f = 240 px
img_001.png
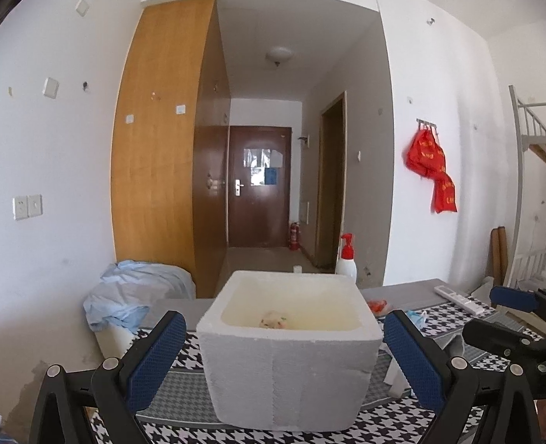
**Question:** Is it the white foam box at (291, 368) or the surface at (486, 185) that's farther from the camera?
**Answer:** The surface at (486, 185).

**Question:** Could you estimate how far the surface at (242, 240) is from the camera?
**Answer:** 401 centimeters.

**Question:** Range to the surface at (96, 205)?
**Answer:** 115 centimeters.

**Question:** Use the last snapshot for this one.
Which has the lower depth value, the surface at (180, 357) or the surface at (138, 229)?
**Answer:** The surface at (180, 357).

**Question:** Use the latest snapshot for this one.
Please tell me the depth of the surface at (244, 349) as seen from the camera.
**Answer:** 20 centimeters.

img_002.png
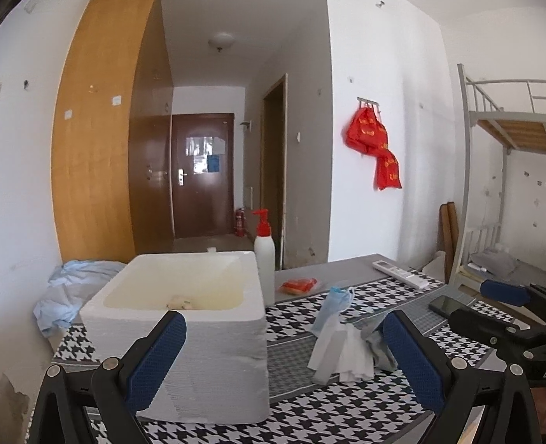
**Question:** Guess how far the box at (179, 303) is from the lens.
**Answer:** 31 centimeters.

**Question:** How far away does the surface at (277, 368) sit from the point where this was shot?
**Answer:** 30 centimeters.

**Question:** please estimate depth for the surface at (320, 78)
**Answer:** 153 centimeters.

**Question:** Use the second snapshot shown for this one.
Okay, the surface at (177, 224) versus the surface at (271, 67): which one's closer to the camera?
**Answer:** The surface at (271, 67).

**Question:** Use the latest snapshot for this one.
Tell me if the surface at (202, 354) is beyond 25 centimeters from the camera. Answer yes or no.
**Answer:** No.

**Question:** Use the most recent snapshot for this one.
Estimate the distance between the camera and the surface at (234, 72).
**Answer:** 302 centimeters.

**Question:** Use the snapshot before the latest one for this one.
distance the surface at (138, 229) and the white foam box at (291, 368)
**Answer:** 148 centimeters.

